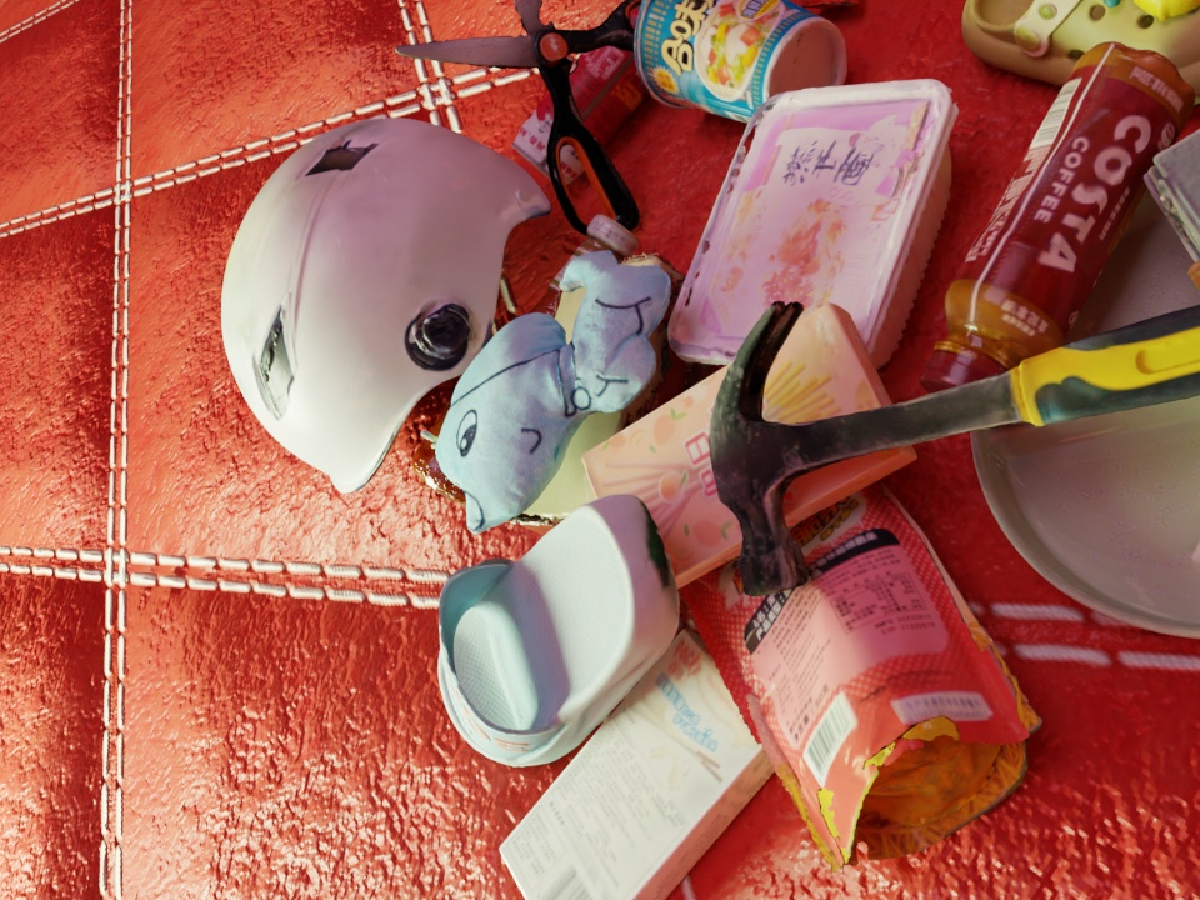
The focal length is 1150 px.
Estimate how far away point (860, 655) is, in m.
0.502
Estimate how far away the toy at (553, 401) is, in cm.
62.4
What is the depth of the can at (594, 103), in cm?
82.3
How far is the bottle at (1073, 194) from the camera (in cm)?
52.1
